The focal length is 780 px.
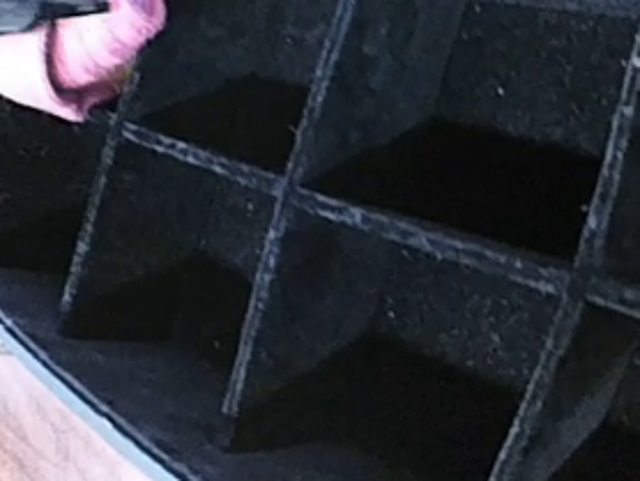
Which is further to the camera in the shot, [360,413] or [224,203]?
[224,203]

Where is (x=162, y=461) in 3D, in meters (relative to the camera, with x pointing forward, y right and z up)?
(0.202, -0.043, -0.059)

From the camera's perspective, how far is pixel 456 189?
0.760 feet

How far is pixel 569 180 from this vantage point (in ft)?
0.691

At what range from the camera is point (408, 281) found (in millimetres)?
240

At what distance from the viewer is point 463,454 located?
0.222 meters

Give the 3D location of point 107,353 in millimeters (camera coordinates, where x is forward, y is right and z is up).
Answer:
(264, -74, -40)

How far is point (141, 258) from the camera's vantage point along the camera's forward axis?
0.922 ft

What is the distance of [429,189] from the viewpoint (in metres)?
0.237

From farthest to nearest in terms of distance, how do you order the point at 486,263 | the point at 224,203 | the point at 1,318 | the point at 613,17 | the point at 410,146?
the point at 224,203
the point at 1,318
the point at 410,146
the point at 613,17
the point at 486,263

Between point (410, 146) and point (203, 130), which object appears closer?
point (410, 146)

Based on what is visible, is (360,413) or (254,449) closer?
(254,449)

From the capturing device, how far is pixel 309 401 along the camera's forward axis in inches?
9.13

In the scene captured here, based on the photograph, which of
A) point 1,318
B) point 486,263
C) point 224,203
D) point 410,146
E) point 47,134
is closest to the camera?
point 486,263

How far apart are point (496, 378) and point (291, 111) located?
123 mm

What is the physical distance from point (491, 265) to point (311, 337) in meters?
0.074

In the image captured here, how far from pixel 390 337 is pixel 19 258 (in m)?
0.178

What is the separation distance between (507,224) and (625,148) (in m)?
0.072

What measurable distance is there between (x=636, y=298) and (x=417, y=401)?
99mm

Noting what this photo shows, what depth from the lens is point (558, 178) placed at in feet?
0.697

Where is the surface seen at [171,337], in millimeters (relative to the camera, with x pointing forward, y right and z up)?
(298, -57, -37)

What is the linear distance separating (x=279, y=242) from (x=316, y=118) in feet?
0.111

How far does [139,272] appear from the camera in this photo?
28.2 cm
